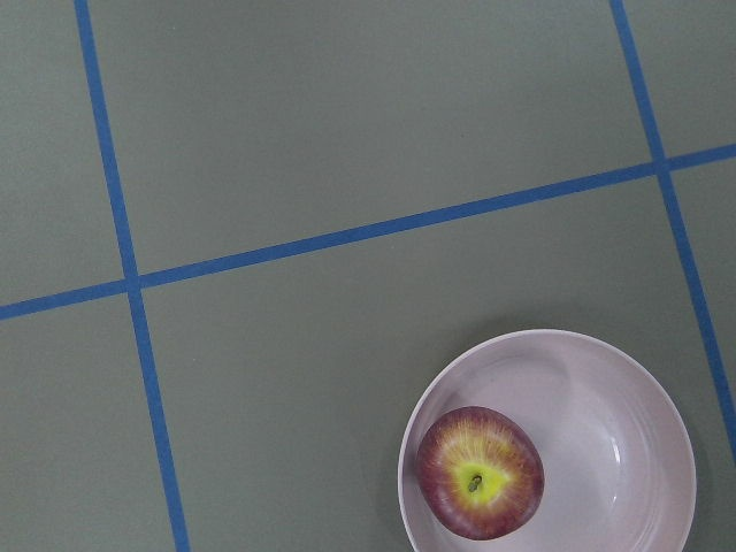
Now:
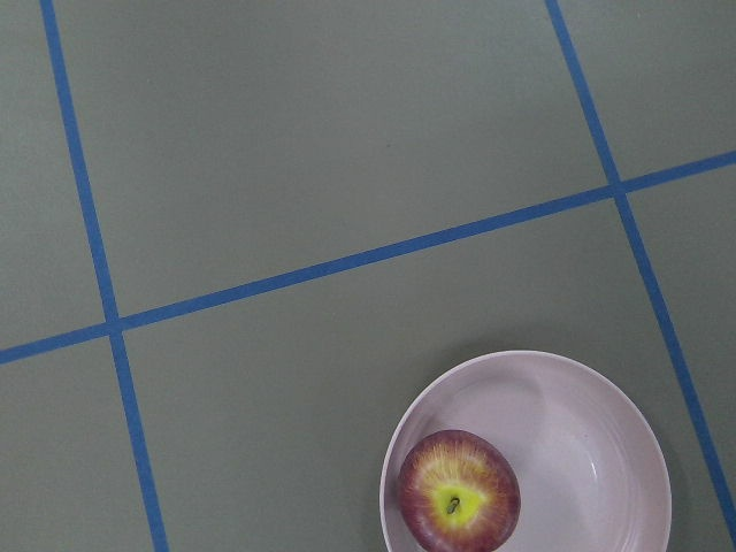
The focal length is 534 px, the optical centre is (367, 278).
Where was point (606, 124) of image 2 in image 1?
[654, 97]
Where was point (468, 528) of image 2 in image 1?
[490, 507]
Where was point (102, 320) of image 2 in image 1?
[121, 276]
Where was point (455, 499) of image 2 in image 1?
[478, 477]
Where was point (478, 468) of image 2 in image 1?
[504, 447]
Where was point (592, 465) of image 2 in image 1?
[616, 449]
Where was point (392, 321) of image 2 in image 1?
[418, 292]
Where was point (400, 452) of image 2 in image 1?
[420, 426]
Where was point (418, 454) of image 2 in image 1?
[441, 430]
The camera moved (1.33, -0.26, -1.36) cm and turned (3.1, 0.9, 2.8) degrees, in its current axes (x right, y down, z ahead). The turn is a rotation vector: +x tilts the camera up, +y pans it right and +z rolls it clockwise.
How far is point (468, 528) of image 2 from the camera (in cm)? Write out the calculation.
In image 1: (490, 507)
Lens distortion: small
Corrected for the turn = (490, 507) rotated by (-3.1, -0.9, -2.8) degrees = (496, 535)
Shift in x = 496 - 468 = 28 px
Pixels from centre = 496 - 367 = 129 px
Depth = (focal length * move right - pixels from centre * move ahead) / shift = (534 * 1.33 - 129 * (-1.36)) / 28 = (710.22 - (-175.44)) / 28 = 885.66 / 28 = 31.6 cm
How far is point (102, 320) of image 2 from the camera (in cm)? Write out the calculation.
In image 1: (121, 276)
Lens distortion: small
Corrected for the turn = (121, 276) rotated by (-3.1, -0.9, -2.8) degrees = (111, 317)
Shift in x = 111 - 102 = 9 px, too small to triangulate
Estimated depth ~ 40.4 cm
